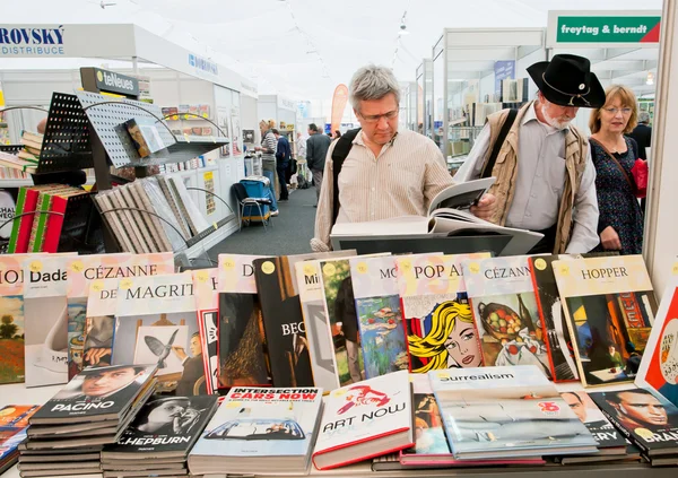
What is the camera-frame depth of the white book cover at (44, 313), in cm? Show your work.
Edge pixels: (48, 255), (43, 386)
Real span across the line of sight ≈ 34.4 cm
Apparent span = √((48 − 43)² + (386 − 255)²) = 131 px
Focal length ≈ 480 px
Distance = focal length × real span / apparent span = 480 × 34.4 / 131 = 126.0 cm
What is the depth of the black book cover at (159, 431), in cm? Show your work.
Edge pixels: (101, 456), (217, 397)
Real span across the line of sight ≈ 25.9 cm
Apparent span = √((217 − 101)² + (456 − 397)²) = 130 px
Distance = focal length × real span / apparent span = 480 × 25.9 / 130 = 95.6 cm
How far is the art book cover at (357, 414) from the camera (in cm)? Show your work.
Edge pixels: (406, 370), (316, 469)
Real span across the line of sight ≈ 25.8 cm
Apparent span = √((406 − 316)² + (469 − 370)²) = 134 px
Distance = focal length × real span / apparent span = 480 × 25.8 / 134 = 92.4 cm
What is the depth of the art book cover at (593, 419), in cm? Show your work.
Edge pixels: (575, 390), (617, 454)
Real span across the line of sight ≈ 15.1 cm
Apparent span = √((617 − 575)² + (454 − 390)²) = 77 px
Distance = focal length × real span / apparent span = 480 × 15.1 / 77 = 94.1 cm
